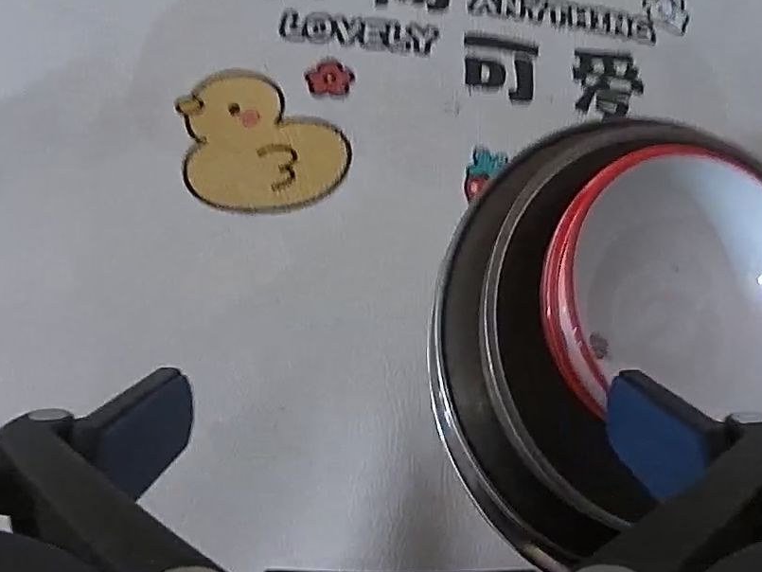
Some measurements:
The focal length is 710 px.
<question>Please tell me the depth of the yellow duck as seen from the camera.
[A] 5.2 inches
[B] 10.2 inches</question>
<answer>[B]</answer>
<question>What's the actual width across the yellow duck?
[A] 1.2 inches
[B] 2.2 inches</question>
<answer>[B]</answer>
